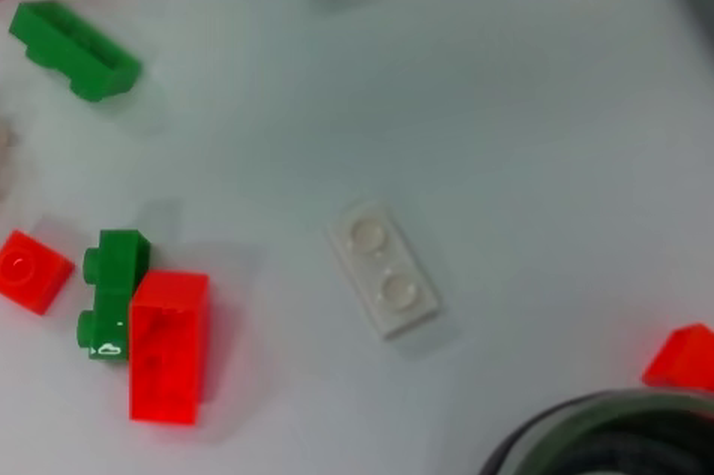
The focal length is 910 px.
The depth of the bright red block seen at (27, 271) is 22.6 centimeters.
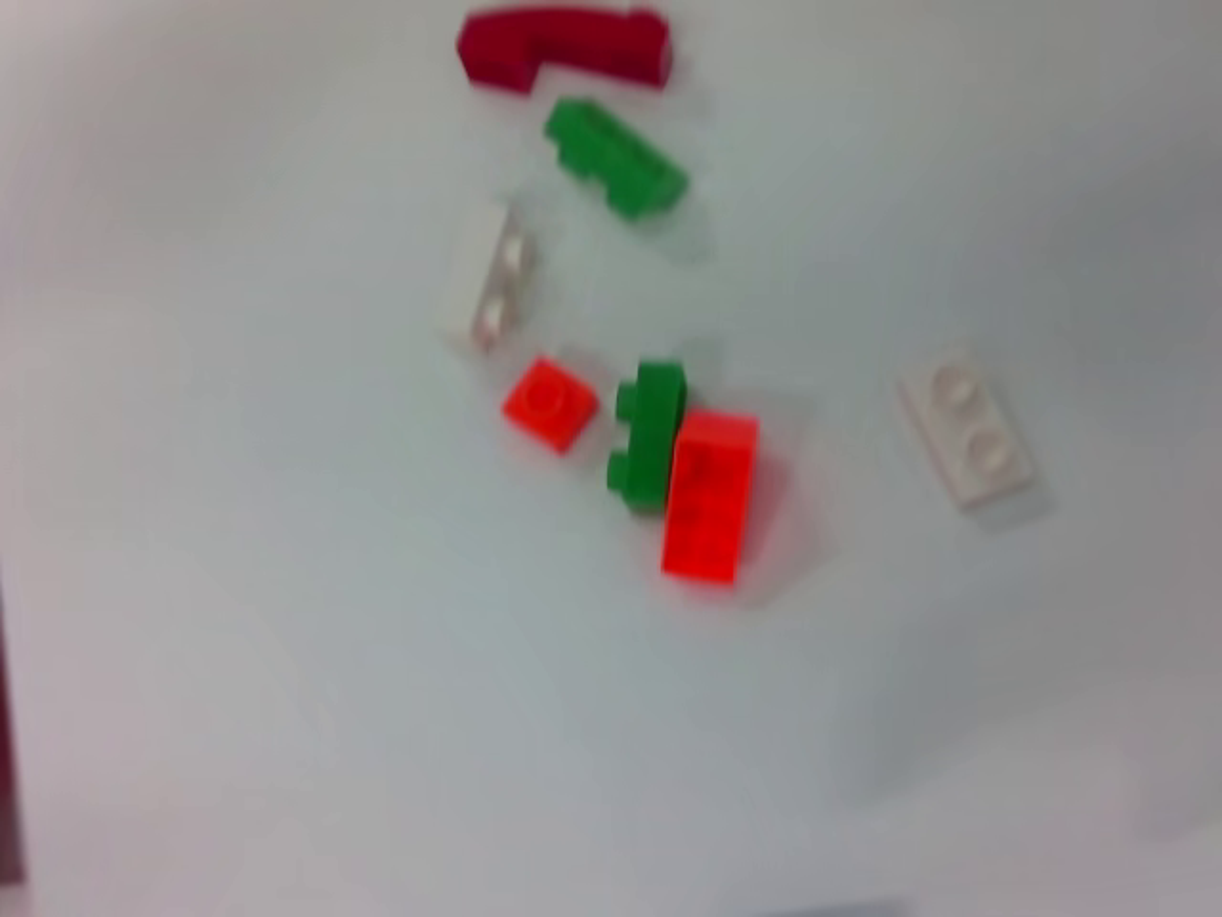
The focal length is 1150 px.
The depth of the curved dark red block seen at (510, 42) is 27.1 centimeters.
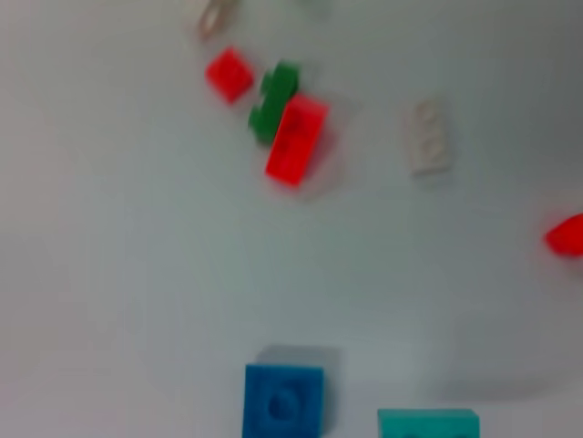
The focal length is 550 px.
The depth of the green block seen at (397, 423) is 22.2 centimeters.
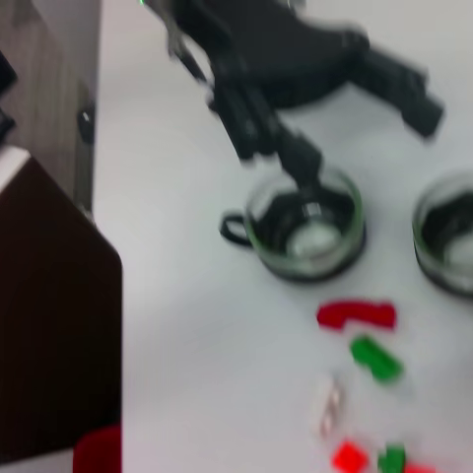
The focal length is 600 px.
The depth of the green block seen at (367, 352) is 35.0 centimeters.
